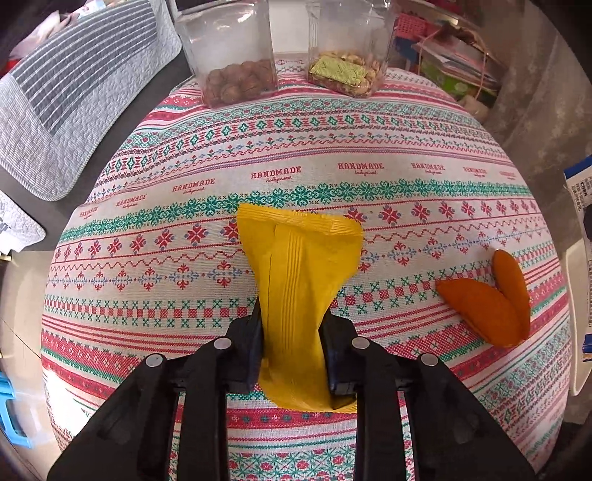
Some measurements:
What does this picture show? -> A black two-fingered gripper is positioned around a yellow packet on a table covered with a patterned cloth.
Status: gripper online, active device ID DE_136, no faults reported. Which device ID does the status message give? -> DE_136
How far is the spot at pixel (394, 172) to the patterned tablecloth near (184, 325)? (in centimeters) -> 20.1 centimetres.
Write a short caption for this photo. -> Gripper reaching for a yellow packet
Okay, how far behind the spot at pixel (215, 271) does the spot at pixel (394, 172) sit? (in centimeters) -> 3.2 centimetres.
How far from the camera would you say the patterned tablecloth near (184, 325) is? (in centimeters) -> 13.0 centimetres.
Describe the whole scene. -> A table is covered with a white cloth decorated with red, green and blue patterned bands and the word HANDMADE. A yellow packet lies between the black jaws of a gripper, with a curved orange object to its right. Two clear containers holding food-like items stand at the far edge, and a grey quilted fabric with stripes is at the upper left.
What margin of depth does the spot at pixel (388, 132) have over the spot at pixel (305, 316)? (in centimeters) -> 10.9 centimetres.
